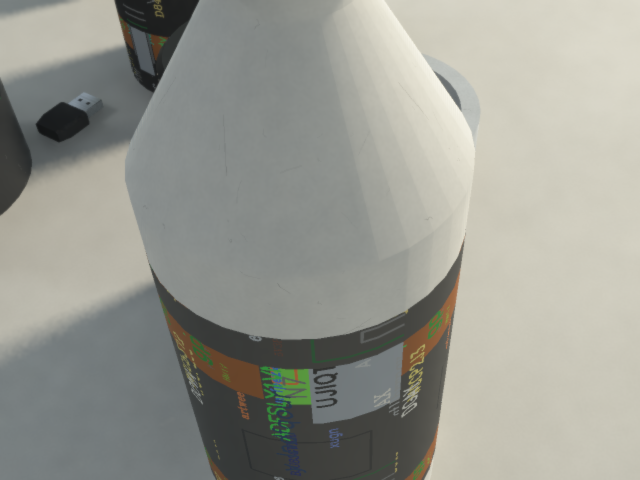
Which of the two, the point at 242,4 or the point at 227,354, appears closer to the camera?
the point at 242,4

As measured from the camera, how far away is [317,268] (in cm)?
12.8

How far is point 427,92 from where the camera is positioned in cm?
13.6

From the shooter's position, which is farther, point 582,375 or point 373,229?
point 582,375

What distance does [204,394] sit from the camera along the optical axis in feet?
0.564

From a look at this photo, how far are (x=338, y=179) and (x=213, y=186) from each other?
0.021 m

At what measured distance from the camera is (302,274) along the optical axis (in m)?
0.128

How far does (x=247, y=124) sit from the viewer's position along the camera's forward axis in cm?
12.3

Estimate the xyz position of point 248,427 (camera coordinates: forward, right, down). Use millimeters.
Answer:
(170, -16, 41)

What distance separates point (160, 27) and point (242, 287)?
0.232 meters

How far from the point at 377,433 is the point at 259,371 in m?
0.037

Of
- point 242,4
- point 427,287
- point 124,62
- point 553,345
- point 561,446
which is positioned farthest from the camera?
point 124,62

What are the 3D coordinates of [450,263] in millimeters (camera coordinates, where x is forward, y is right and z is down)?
(150, 26, 5)

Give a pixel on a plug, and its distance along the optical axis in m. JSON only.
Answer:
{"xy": [68, 117], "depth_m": 0.353}

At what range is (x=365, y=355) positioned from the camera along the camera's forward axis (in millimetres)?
148

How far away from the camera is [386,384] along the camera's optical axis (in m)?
0.159

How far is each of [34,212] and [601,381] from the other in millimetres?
231

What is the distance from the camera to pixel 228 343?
147mm
